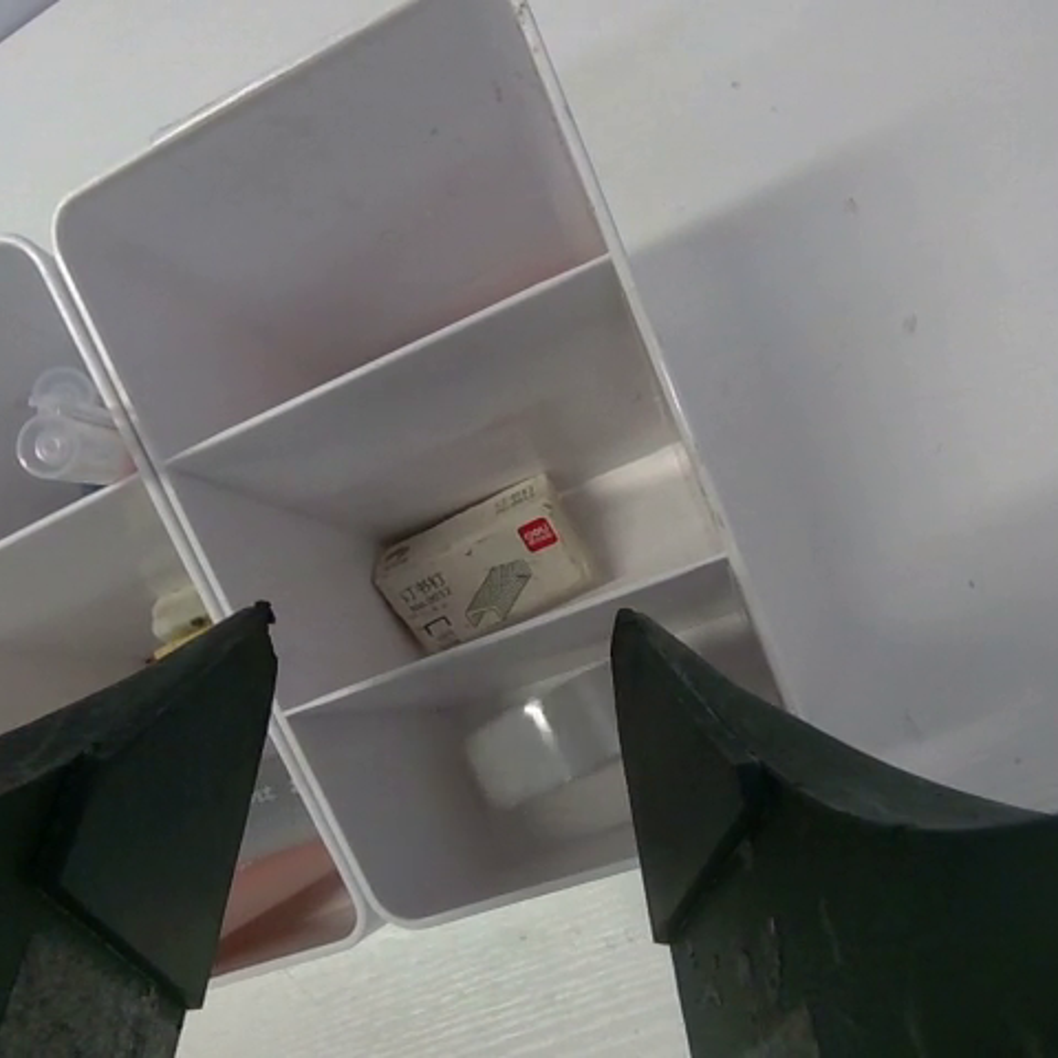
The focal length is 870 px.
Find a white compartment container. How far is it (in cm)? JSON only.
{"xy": [362, 320], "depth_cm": 22.1}
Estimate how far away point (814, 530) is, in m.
0.233
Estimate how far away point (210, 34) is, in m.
0.342
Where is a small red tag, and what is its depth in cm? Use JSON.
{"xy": [538, 534], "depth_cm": 22.8}
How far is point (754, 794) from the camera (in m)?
0.075
